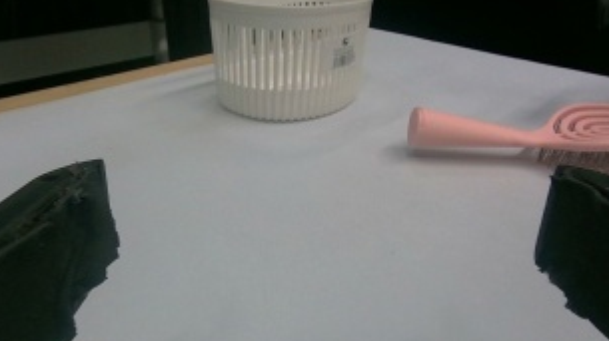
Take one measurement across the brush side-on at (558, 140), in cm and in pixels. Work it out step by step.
Actual span ≈ 4.6 cm
Opposite edges: (555, 165), (562, 109)
Span in the image = √((562 - 555)² + (165 - 109)²) = 56 px
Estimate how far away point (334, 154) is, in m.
0.340
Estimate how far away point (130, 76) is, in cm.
49.4
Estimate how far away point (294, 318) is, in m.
0.200
